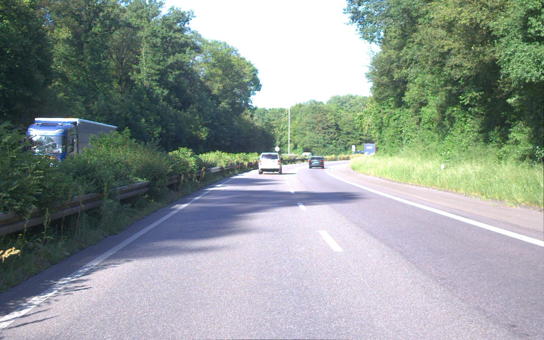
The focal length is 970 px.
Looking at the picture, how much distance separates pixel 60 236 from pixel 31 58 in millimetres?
58272

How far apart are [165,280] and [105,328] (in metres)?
3.41

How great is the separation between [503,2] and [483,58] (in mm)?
3704

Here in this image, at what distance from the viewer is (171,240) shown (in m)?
17.2

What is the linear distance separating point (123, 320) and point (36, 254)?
4.77 meters

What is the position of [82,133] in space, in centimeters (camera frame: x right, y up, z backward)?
(-1089, 190, -5632)

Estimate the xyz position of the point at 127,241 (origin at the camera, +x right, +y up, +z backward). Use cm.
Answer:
(-252, -131, -1711)

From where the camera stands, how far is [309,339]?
8182mm

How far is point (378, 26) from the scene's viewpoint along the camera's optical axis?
78478 millimetres

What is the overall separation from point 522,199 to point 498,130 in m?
20.3

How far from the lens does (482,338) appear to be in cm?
823

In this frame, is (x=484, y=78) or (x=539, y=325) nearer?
(x=539, y=325)

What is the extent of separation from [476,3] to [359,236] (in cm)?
2240

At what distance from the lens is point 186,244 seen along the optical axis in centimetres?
1662

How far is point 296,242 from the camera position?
1720cm

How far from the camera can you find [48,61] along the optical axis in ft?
237

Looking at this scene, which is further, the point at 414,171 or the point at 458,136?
the point at 458,136

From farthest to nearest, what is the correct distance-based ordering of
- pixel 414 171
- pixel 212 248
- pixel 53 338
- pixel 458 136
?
pixel 458 136, pixel 414 171, pixel 212 248, pixel 53 338

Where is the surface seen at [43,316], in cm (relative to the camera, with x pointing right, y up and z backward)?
(-214, -140, -917)

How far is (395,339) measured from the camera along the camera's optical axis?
8266mm

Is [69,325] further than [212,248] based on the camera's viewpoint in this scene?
No

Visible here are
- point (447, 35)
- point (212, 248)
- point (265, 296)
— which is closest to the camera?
point (265, 296)

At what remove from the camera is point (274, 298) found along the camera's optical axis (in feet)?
34.5
